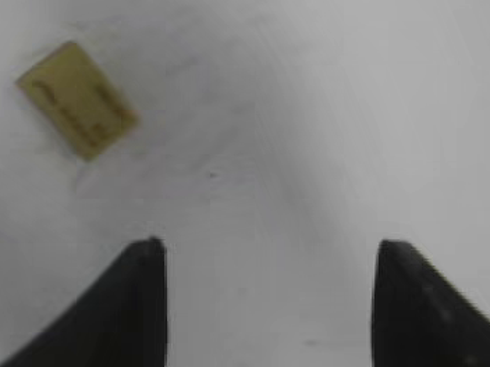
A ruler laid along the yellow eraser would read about 0.033 m.
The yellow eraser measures 0.022 m across.
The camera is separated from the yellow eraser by 0.214 m.
